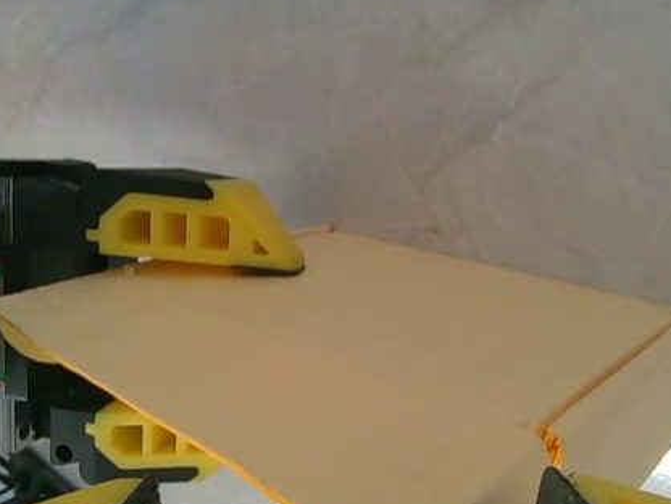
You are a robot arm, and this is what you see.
camera to the spot at pixel <63, 346> distance pls
Options: 0.148 m | 0.090 m
Answer: 0.148 m
Depth of the spot at pixel <655, 214> from the viewer?
Options: 0.360 m | 0.187 m | 0.097 m
Answer: 0.187 m
What's the depth to the spot at pixel <523, 126>?
Options: 0.210 m | 0.102 m
Answer: 0.210 m
Depth of the spot at pixel <360, 375> from the viewer?
Options: 0.133 m | 0.068 m
Answer: 0.133 m
